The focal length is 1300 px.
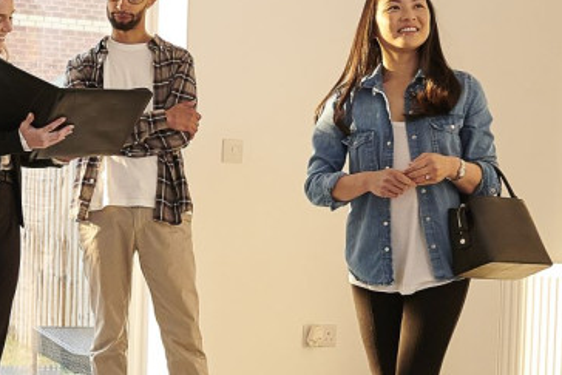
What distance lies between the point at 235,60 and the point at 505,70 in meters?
0.97

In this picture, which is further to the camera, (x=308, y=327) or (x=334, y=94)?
(x=308, y=327)

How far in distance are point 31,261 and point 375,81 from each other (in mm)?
1828

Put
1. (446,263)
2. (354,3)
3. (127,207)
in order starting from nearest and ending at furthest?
(446,263)
(127,207)
(354,3)

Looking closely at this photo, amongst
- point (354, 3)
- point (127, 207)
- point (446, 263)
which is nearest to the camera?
point (446, 263)

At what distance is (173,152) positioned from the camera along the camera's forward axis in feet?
13.8

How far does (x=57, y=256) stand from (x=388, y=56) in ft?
6.01

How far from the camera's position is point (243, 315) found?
15.7ft

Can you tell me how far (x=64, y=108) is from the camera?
3535 mm

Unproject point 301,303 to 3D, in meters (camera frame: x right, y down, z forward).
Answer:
(0.08, 0.44, 4.91)

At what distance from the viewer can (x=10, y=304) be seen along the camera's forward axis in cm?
377

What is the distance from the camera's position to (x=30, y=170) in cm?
474

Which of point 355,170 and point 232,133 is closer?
point 355,170

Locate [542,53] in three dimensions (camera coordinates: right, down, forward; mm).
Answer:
(894, -458, 4494)

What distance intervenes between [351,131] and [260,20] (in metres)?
1.43

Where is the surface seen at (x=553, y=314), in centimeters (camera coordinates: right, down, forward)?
(89, 41, 425)

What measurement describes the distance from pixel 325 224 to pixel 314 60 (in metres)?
0.62

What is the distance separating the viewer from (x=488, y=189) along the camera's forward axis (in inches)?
132

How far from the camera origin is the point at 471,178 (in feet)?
10.8

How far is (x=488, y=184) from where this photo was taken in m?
3.35

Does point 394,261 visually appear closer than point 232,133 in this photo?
Yes

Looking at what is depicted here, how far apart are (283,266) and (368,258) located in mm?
1550

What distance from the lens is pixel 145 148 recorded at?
4.17 metres
